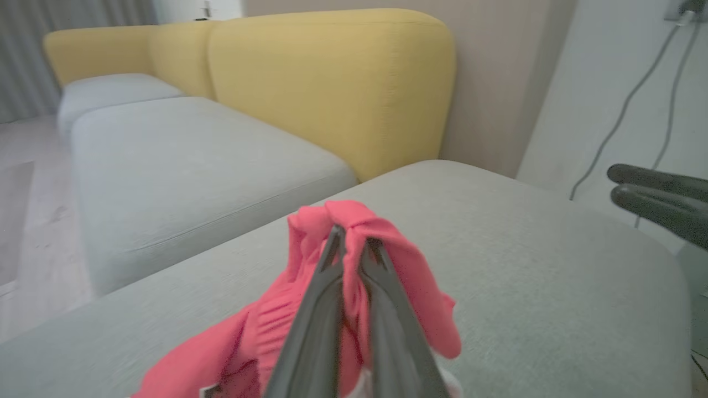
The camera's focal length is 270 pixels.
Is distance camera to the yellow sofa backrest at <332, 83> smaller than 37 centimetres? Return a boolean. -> false
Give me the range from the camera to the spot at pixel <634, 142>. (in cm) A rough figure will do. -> 64
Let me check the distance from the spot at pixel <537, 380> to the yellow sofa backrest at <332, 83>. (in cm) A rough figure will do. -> 73
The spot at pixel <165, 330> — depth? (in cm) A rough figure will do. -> 26
